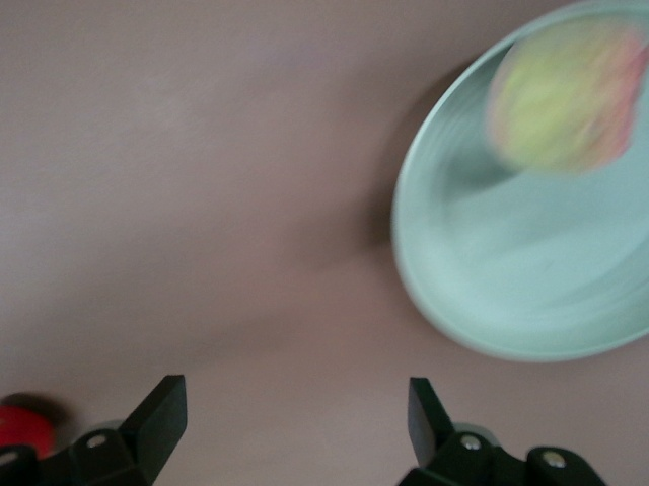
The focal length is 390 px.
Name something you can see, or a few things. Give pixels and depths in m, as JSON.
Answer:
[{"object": "round yellowish fruit", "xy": [563, 96], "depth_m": 0.173}]

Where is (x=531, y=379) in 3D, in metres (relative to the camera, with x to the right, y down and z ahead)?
(0.168, 0.110, 0.319)

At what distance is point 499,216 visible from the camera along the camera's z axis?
0.268 meters

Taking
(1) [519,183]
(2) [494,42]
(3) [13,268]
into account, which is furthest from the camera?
(3) [13,268]

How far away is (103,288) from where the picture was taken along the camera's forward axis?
12.06 inches

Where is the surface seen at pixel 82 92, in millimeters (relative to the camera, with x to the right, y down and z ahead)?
(-159, -99, 252)

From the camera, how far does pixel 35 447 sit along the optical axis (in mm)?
322

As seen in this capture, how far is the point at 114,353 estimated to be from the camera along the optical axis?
1.083 ft

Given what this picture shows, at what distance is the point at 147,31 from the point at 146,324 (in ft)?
0.703

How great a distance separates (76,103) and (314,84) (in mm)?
157

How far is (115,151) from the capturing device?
0.871 feet

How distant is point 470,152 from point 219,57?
0.550ft

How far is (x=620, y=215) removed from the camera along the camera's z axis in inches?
10.39

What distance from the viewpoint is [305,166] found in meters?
0.264

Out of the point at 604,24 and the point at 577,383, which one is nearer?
the point at 604,24

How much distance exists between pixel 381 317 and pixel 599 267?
0.160 metres

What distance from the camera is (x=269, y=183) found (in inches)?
10.62

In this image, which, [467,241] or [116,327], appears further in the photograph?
[116,327]
